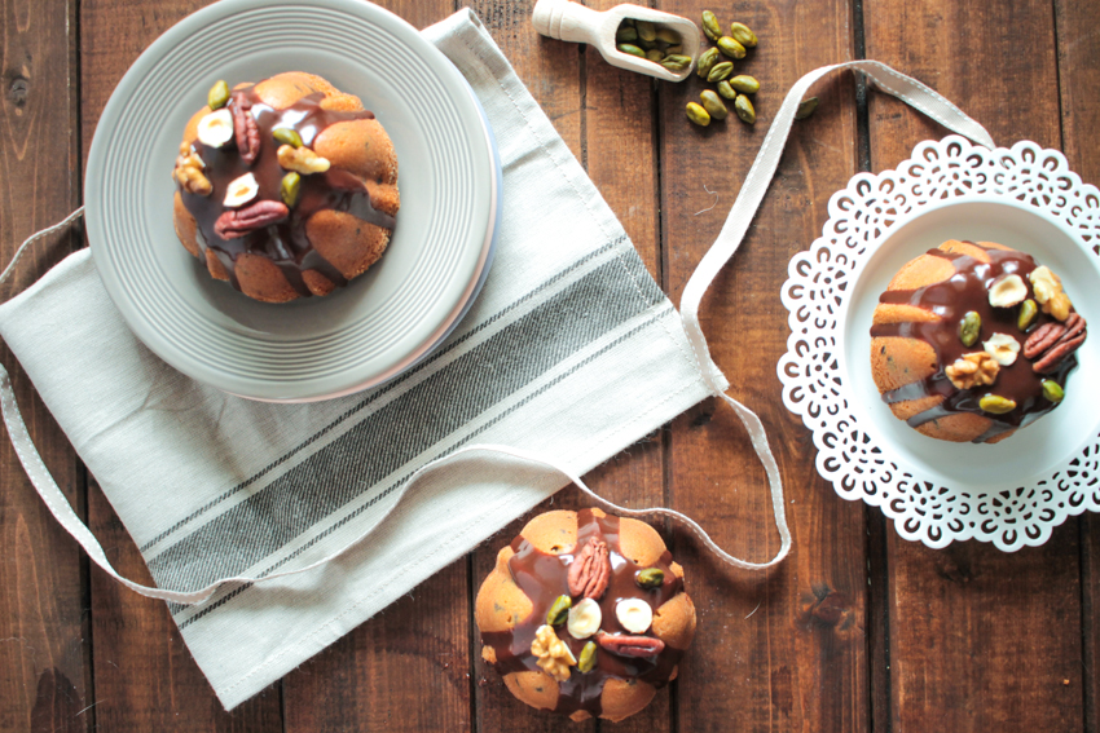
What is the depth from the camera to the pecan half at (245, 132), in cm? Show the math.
Edge pixels: (235, 90), (251, 164)
Physical size across the line of sight: about 3.3 cm
Size in pixels = sqrt((251 - 235)^2 + (164 - 90)^2) = 76 px
Focal length: about 1720 px
Depth = focal length * physical size / size in pixels = 1720 * 3.3 / 76 = 74.7 cm
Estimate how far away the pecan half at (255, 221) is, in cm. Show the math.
Edge pixels: (213, 230), (288, 208)
Physical size across the line of sight: about 3.3 cm
Size in pixels = sqrt((288 - 213)^2 + (230 - 208)^2) = 78 px
Depth = focal length * physical size / size in pixels = 1720 * 3.3 / 78 = 72.8 cm
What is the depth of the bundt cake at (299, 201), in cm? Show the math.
Edge pixels: (282, 72), (282, 303)
Physical size across the line of sight: about 10.1 cm
Size in pixels = 303 - 72 = 231 px
Depth = focal length * physical size / size in pixels = 1720 * 10.1 / 231 = 75.2 cm
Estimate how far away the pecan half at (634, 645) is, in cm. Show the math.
Edge pixels: (596, 640), (664, 647)
Physical size across the line of sight: about 3.0 cm
Size in pixels = sqrt((664 - 596)^2 + (647 - 640)^2) = 68 px
Depth = focal length * physical size / size in pixels = 1720 * 3.0 / 68 = 75.9 cm
